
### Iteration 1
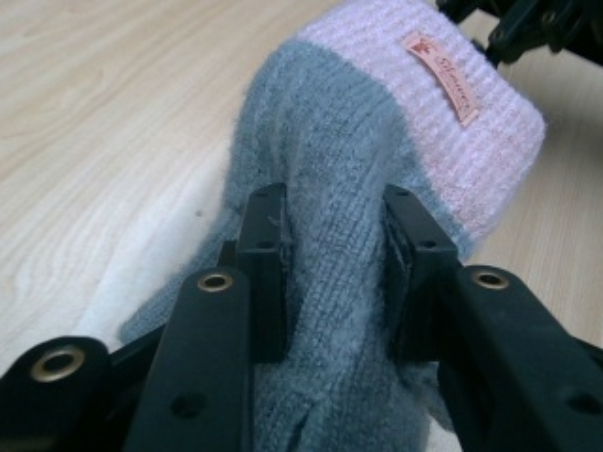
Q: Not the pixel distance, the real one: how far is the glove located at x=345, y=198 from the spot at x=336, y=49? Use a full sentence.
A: The segment joining the glove located at x=345, y=198 and the spot at x=336, y=49 has a length of 4.4 centimeters.

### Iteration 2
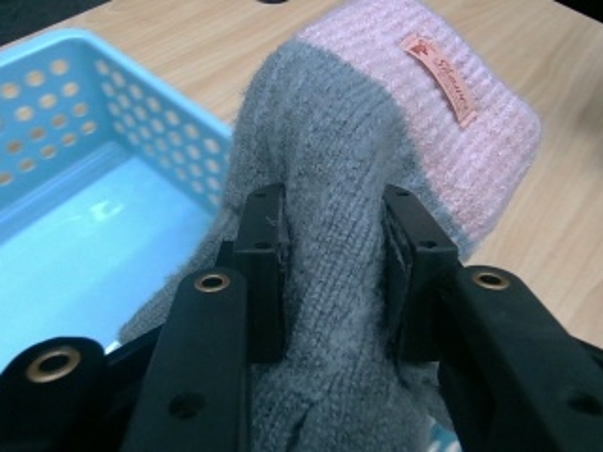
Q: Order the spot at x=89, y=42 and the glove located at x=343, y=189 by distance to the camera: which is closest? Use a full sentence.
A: Looking at the spot at x=89, y=42 and the glove located at x=343, y=189, the camera sits closer to the glove located at x=343, y=189.
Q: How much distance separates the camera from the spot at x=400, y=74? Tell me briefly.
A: The spot at x=400, y=74 sits 10.8 centimeters from the camera.
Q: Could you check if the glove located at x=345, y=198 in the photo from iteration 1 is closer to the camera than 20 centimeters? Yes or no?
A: yes

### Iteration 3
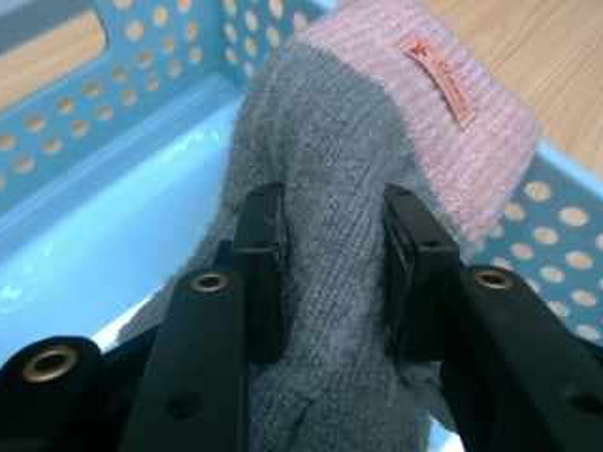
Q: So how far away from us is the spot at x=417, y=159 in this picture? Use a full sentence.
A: The spot at x=417, y=159 has a depth from the camera of 10.9 centimeters.
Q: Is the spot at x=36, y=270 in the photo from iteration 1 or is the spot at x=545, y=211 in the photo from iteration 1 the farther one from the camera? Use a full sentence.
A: Out of the spot at x=36, y=270 in the photo from iteration 1 and the spot at x=545, y=211 in the photo from iteration 1, the one further from the camera is the spot at x=545, y=211 in the photo from iteration 1.
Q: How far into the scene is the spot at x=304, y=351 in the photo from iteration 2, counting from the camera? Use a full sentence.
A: The spot at x=304, y=351 in the photo from iteration 2 is at a depth of 8.6 centimeters.
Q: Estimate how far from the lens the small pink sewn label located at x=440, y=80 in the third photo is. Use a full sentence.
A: Seen from the camera, the small pink sewn label located at x=440, y=80 in the third photo lies at a depth of 11.5 centimeters.
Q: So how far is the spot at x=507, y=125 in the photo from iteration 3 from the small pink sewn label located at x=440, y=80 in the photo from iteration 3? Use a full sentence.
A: The distance from the spot at x=507, y=125 in the photo from iteration 3 to the small pink sewn label located at x=440, y=80 in the photo from iteration 3 is 2.9 centimeters.
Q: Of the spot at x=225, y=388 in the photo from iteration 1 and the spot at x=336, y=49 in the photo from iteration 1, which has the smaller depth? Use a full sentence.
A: Looking at the spot at x=225, y=388 in the photo from iteration 1 and the spot at x=336, y=49 in the photo from iteration 1, the camera sits closer to the spot at x=225, y=388 in the photo from iteration 1.
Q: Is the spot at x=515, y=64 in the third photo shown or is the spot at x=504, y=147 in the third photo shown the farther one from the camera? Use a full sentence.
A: As for the spot at x=515, y=64 in the third photo shown and the spot at x=504, y=147 in the third photo shown, the farther away is the spot at x=515, y=64 in the third photo shown.
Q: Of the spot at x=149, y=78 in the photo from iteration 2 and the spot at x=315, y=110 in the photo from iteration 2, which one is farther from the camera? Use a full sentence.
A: Checking the spot at x=315, y=110 in the photo from iteration 2 against the spot at x=149, y=78 in the photo from iteration 2, the farther from the camera turns out to be the spot at x=149, y=78 in the photo from iteration 2.
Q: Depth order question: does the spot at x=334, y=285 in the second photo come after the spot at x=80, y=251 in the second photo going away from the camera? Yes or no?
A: no
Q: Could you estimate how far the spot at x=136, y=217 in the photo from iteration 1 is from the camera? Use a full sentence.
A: Along the camera's viewing axis, the spot at x=136, y=217 in the photo from iteration 1 is 22.2 centimeters out.
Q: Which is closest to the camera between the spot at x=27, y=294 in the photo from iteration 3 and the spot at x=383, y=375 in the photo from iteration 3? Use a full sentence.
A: Of the spot at x=383, y=375 in the photo from iteration 3 and the spot at x=27, y=294 in the photo from iteration 3, the one nearer the lens is the spot at x=383, y=375 in the photo from iteration 3.
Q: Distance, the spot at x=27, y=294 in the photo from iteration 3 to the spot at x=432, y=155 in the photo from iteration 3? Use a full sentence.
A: The spot at x=432, y=155 in the photo from iteration 3 lies at a distance from the spot at x=27, y=294 in the photo from iteration 3 of about 18.2 centimeters.
